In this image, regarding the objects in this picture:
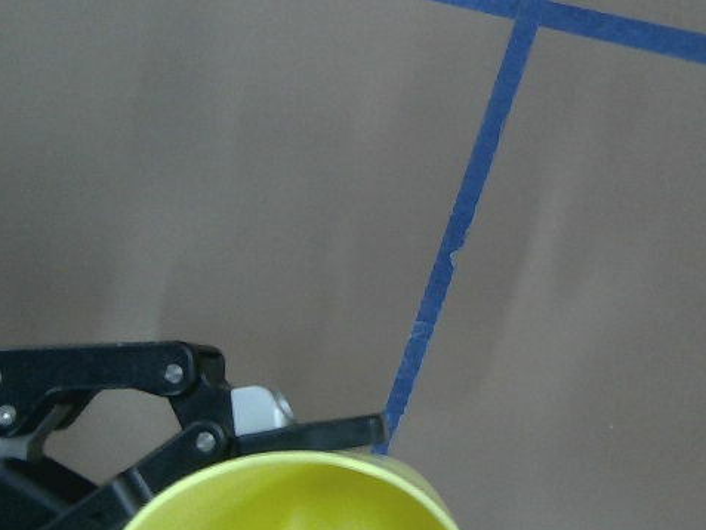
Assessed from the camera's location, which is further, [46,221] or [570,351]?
[46,221]

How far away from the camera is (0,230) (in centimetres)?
44.0

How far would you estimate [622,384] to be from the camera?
0.849 feet

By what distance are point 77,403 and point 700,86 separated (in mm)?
229

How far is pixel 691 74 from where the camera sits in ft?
0.786

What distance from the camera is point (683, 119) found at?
0.242 meters

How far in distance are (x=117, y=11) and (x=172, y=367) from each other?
277mm

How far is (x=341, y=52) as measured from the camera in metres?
0.312

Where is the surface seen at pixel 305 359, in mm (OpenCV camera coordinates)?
(-23, 45, 332)

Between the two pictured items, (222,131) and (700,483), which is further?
(222,131)

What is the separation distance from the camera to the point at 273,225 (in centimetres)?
33.7

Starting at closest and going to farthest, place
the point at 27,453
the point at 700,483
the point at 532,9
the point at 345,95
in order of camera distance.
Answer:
the point at 27,453
the point at 700,483
the point at 532,9
the point at 345,95

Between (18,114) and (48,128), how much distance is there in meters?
0.029

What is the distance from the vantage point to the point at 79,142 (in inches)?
15.79

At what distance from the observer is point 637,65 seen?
9.80 inches

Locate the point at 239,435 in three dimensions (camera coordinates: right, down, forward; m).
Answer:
(-0.028, 0.042, 0.169)

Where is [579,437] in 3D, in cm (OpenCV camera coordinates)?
(9.1, 6.9, 26.8)

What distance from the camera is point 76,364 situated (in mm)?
179

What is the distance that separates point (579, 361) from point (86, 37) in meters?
0.318

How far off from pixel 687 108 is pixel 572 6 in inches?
2.35

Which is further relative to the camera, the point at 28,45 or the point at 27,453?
the point at 28,45

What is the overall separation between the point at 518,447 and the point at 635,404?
52 mm

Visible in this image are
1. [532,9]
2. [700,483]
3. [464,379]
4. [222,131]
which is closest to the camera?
[700,483]
